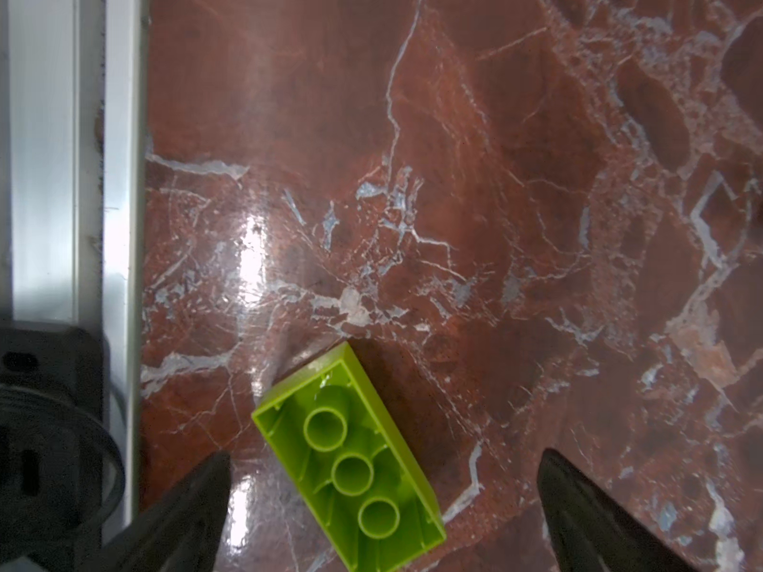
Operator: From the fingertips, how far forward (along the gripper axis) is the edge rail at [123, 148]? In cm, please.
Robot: 5.4
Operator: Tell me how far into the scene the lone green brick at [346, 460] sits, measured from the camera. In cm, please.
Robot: 10.1
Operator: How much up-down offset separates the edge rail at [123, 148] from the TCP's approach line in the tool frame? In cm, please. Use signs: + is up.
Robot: +7.8
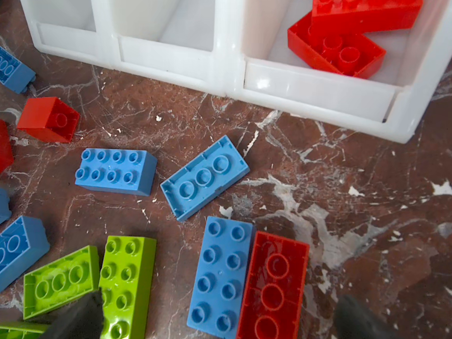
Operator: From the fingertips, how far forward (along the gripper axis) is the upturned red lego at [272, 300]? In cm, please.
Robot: 3.8
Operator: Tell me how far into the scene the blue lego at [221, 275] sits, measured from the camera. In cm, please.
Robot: 16.5
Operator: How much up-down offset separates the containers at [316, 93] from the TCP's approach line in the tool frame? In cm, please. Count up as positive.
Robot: +4.6
